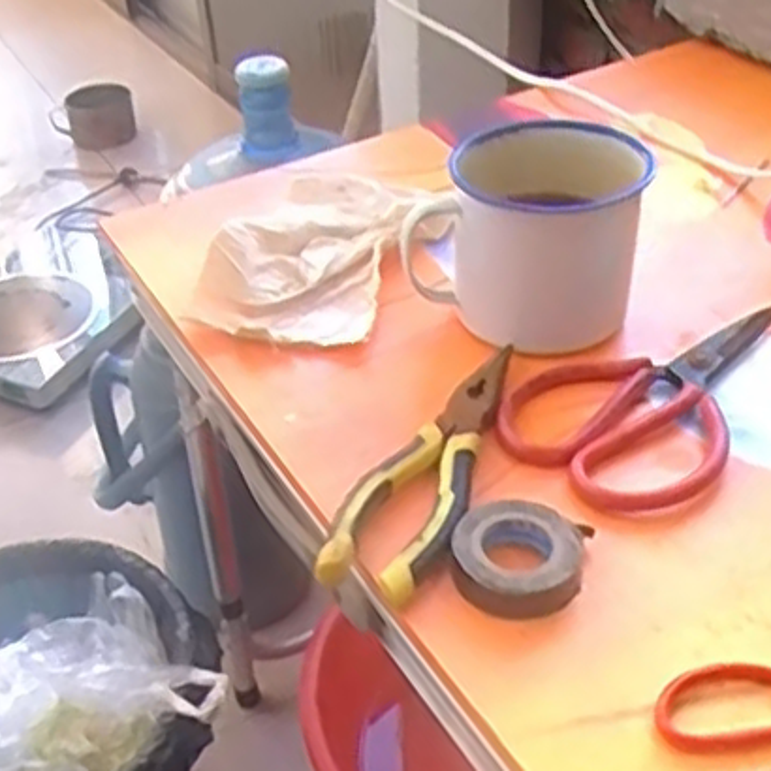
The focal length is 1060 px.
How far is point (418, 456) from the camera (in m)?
0.51
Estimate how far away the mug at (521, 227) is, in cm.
60.0
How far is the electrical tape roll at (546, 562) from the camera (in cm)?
46.3
